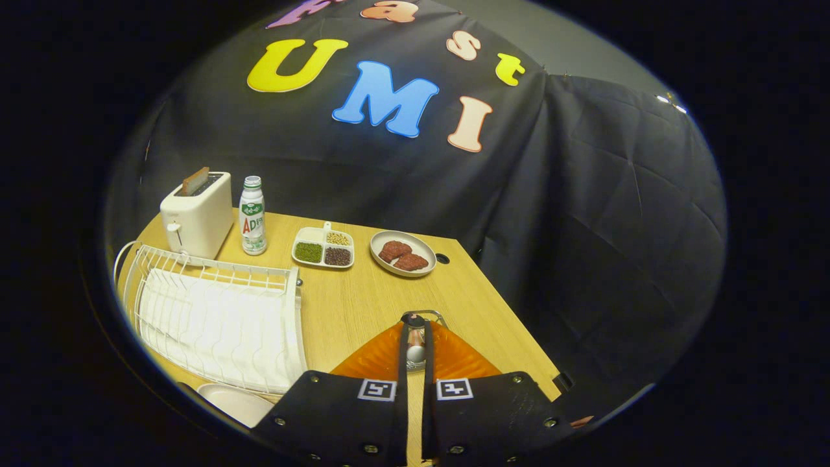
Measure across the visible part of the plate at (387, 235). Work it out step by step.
Real size: about 19.6 cm
Edge pixels: (371, 238), (432, 268)
Size in the image = sqrt((432 - 371)^2 + (268 - 238)^2) = 68 px
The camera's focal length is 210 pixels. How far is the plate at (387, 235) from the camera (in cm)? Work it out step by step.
Distance from the camera = focal length * real size / size in the image = 210 * 19.6 / 68 = 60.5 cm
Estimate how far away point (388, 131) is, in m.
0.66
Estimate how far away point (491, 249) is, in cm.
103.8
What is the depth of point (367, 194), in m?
0.76
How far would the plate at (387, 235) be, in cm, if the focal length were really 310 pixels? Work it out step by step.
Distance from the camera = focal length * real size / size in the image = 310 * 19.6 / 68 = 89.4 cm
